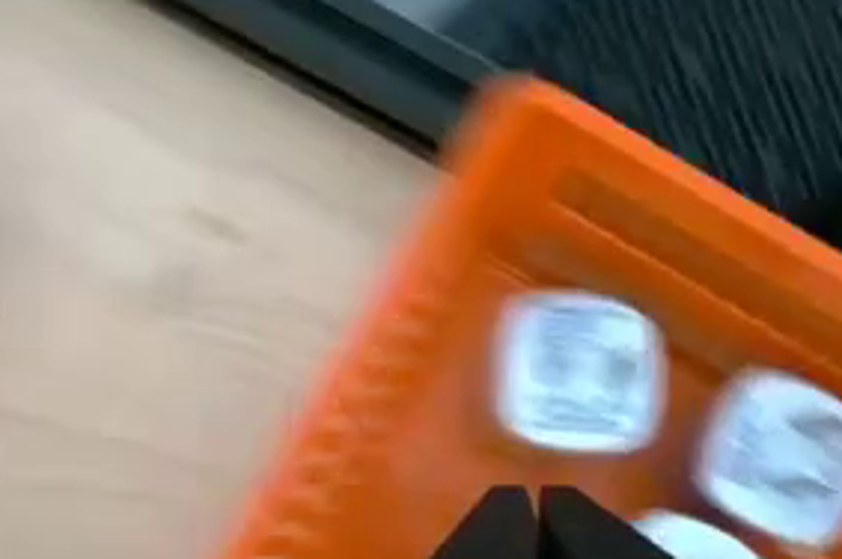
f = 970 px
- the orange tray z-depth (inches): 8
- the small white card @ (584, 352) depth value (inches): 7
